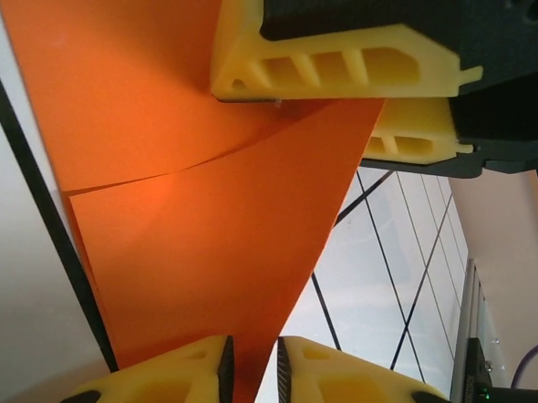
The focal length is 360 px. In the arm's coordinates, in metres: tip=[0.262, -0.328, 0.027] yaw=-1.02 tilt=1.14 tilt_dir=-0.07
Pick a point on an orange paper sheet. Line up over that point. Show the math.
Orange paper sheet: at (206, 250)
Where the gripper would land: (199, 353)
Error right in the image ≈ -0.004 m
Error up in the image ≈ 0.030 m
Image right, in the arm's axes = (cos(yaw), sin(yaw)) = (cos(-1.02), sin(-1.02)) = (0.523, -0.852)
Image up, in the arm's axes = (-sin(yaw), cos(yaw)) = (0.852, 0.523)
Move = error right × image right + error up × image up = -0.004 × (0.523, -0.852) + 0.030 × (0.852, 0.523) = (0.023, 0.019) m
New position = tip + move = (0.262, -0.328) + (0.023, 0.019) = (0.285, -0.309) m
Length of the move = √(0.023² + 0.019²) = 0.030 m
Lined up already (within 0.02 m)? 0.030 ≥ 0.02, so no
